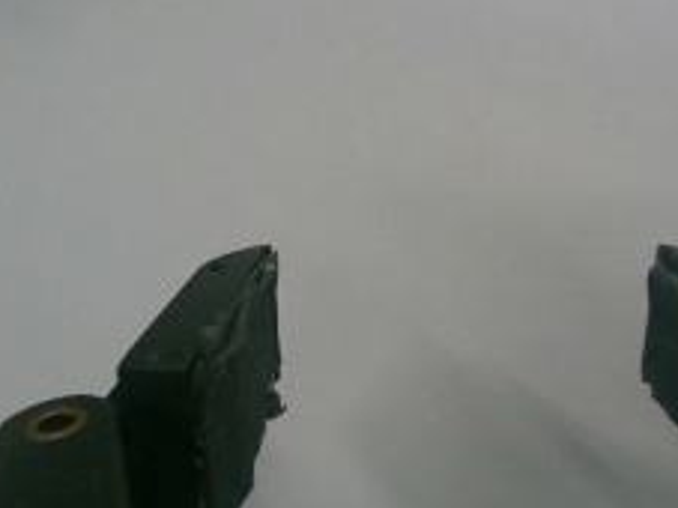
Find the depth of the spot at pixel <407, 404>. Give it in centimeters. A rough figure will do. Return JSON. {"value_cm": 13}
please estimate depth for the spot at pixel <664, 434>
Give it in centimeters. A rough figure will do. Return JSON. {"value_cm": 12}
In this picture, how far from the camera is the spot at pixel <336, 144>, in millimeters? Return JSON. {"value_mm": 186}
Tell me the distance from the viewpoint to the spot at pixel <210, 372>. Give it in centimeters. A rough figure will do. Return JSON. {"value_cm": 7}
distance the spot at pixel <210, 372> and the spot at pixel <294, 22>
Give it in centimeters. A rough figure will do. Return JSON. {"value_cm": 18}
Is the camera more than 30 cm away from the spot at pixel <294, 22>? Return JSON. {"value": false}
